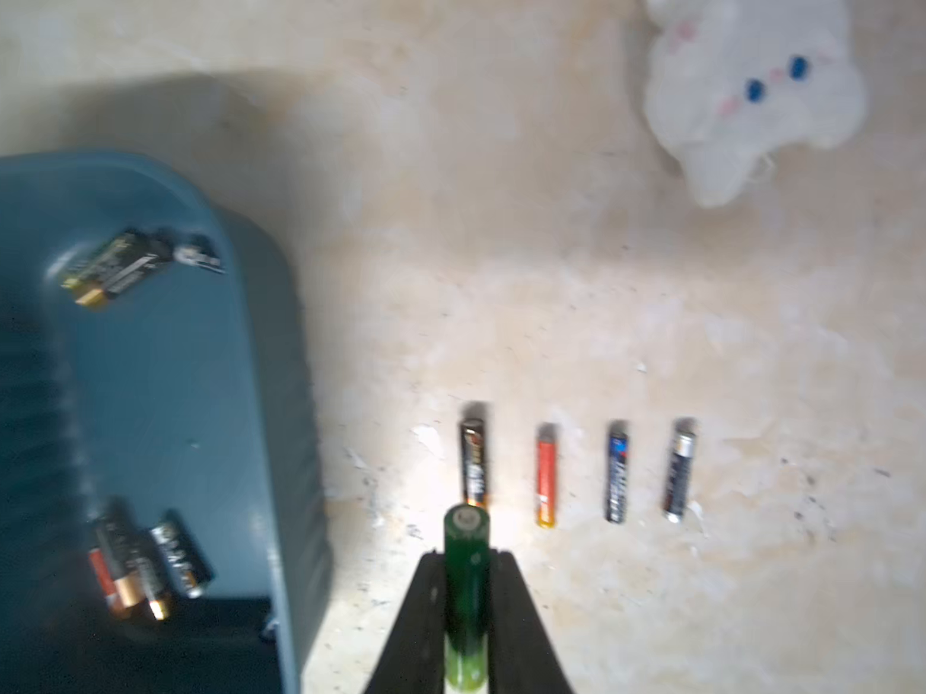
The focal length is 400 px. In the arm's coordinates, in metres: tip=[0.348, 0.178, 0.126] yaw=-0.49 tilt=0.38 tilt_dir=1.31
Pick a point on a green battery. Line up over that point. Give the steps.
Green battery: at (465, 535)
Where the gripper would land: (468, 581)
Offset right in the picture: about 0.001 m
Offset up in the picture: about 0.017 m
Picture right, in the arm's axes = (cos(yaw), sin(yaw)) = (cos(-0.49), sin(-0.49)) = (0.882, -0.471)
Picture up, in the arm's axes = (-sin(yaw), cos(yaw)) = (0.471, 0.882)
Move = offset right * picture right + offset up * picture up = 0.001 * (0.882, -0.471) + 0.017 * (0.471, 0.882) = (0.009, 0.015) m
New position = tip + move = (0.348, 0.178) + (0.009, 0.015) = (0.357, 0.193) m
Length of the move = sqrt(0.009^2 + 0.015^2) = 0.017 m
Lined up before the move (within 0.02 m)? 0.017 < 0.02, so yes
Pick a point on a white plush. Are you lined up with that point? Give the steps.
White plush: at (750, 93)
Where the gripper would land: (468, 581)
Offset right in the picture: about 0.098 m
Offset up in the picture: about 0.134 m
Picture right, in the arm's axes = (cos(yaw), sin(yaw)) = (cos(-0.49), sin(-0.49)) = (0.882, -0.471)
Picture up, in the arm's axes = (-sin(yaw), cos(yaw)) = (0.471, 0.882)
Move = offset right * picture right + offset up * picture up = 0.098 * (0.882, -0.471) + 0.134 * (0.471, 0.882) = (0.150, 0.072) m
New position = tip + move = (0.348, 0.178) + (0.150, 0.072) = (0.498, 0.250) m
Length of the move = sqrt(0.150^2 + 0.072^2) = 0.166 m
Lined up (within 0.02 m)? 0.166 >= 0.02, so no
